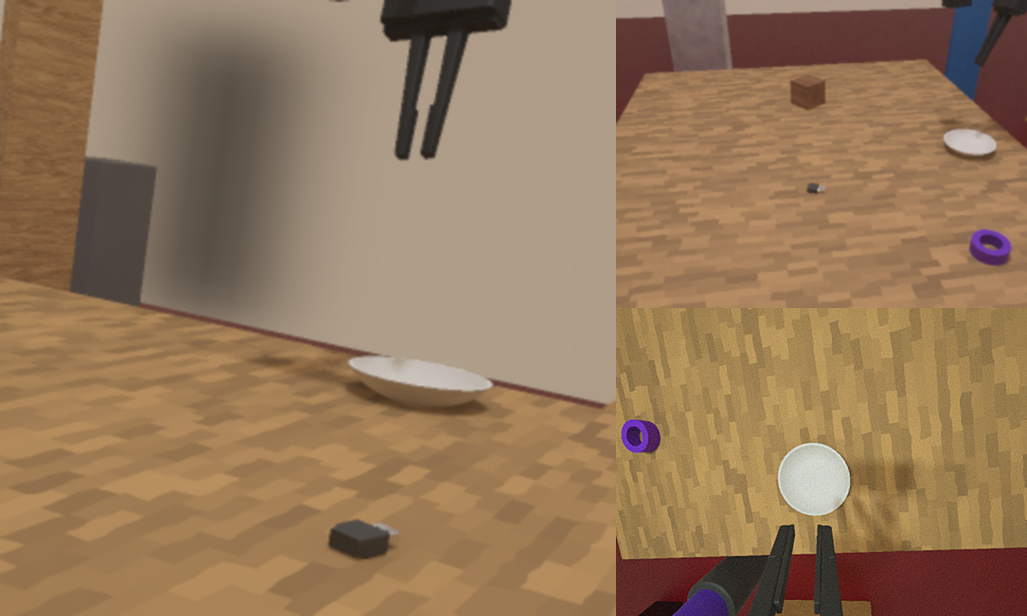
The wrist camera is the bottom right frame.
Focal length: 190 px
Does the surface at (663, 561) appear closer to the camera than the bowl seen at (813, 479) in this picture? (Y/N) N.
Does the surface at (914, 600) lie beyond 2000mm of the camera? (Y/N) N.
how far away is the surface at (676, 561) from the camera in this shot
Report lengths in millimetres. 1226mm.
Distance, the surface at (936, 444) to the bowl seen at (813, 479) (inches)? 6.7in.
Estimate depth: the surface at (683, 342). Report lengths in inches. 11.3in.
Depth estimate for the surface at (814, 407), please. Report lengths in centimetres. 26.3cm.
